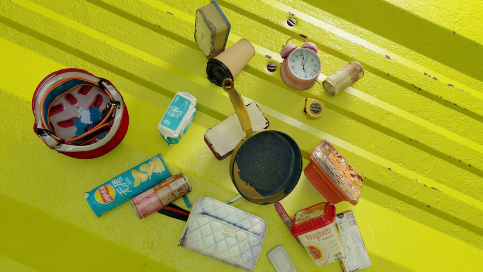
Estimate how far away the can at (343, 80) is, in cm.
101.4
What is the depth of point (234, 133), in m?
0.882
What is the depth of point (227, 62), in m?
0.929
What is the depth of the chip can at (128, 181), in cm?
87.6
